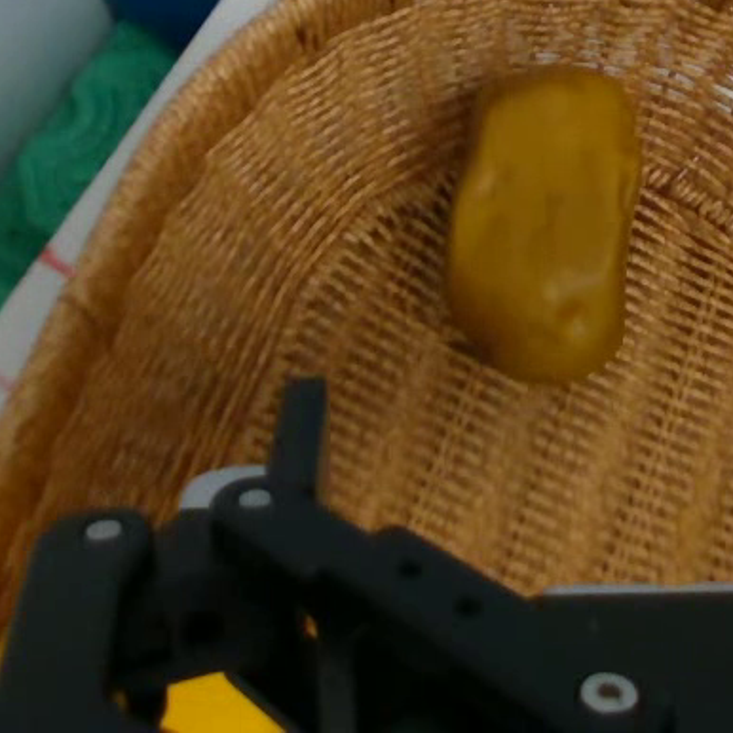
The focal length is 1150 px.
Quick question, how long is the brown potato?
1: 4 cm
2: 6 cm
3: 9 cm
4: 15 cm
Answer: 3
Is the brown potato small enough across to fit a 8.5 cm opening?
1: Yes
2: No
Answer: 1
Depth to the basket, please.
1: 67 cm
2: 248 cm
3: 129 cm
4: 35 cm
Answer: 4
